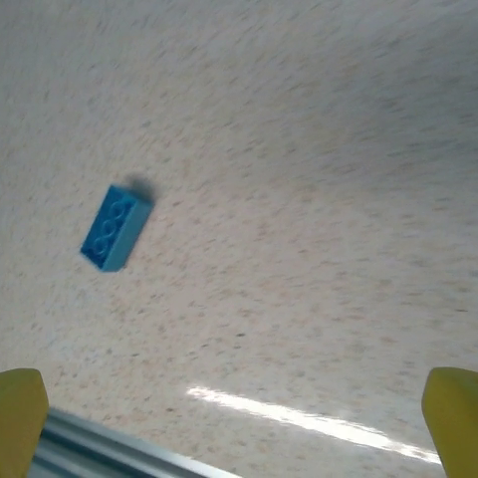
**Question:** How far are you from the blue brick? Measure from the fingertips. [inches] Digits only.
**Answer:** 9.0

